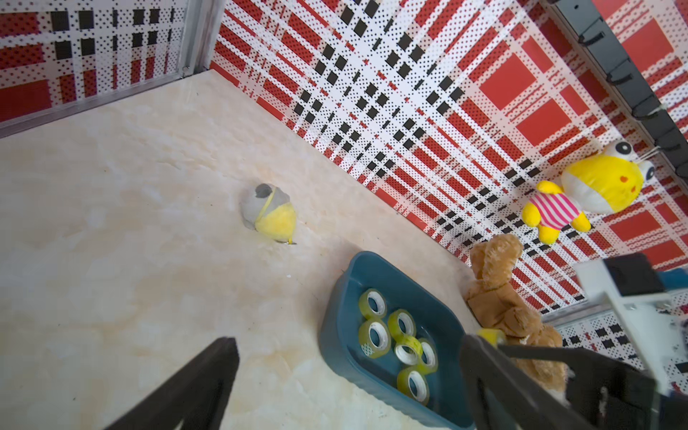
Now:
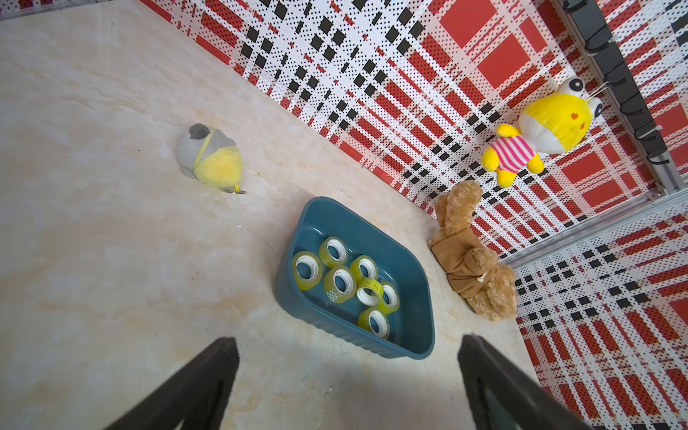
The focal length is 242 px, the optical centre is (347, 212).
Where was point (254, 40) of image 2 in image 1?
[306, 101]
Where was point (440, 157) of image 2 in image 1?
[476, 207]
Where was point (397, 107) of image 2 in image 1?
[434, 159]
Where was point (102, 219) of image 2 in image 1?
[181, 269]
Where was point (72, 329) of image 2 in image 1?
[154, 375]
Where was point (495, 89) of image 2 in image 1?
[534, 146]
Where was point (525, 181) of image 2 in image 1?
[568, 235]
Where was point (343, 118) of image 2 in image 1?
[380, 167]
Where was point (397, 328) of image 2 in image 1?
[436, 391]
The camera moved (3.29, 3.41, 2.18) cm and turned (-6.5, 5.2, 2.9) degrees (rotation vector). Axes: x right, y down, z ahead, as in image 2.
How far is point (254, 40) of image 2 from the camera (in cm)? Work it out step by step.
Same point in image 1: (306, 101)
Lens distortion: small, but non-square pixels can throw off triangulation
Depth ≈ 49.2 cm
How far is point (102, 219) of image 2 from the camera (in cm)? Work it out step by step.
Same point in image 1: (181, 269)
Lens distortion: small
Without the rotation = (181, 269) rotated by (6.5, -5.2, -2.9) degrees = (154, 253)
Disparity in x = 154 − 102 = 52 px
Pixels from centre = 154 − 347 = -193 px
Depth = (focal length × move right − pixels from centre × move ahead) / disparity = (242 × 3.29 − (-193) × 2.18) / 52 = (796.18 − (-420.74)) / 52 = 1216.92 / 52 = 23.4 cm
